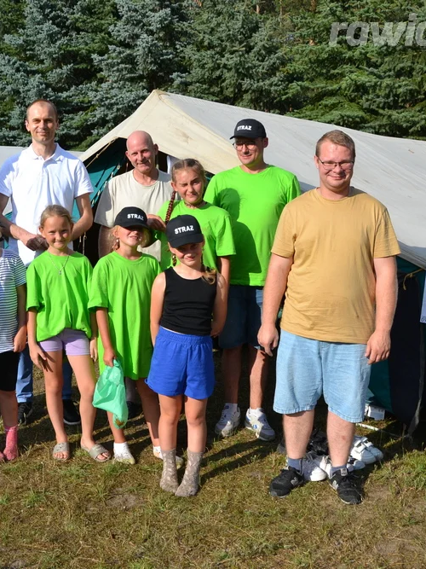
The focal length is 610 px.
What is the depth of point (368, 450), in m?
3.717
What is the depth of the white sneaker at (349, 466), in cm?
355.4
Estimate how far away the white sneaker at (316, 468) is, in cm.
348.8
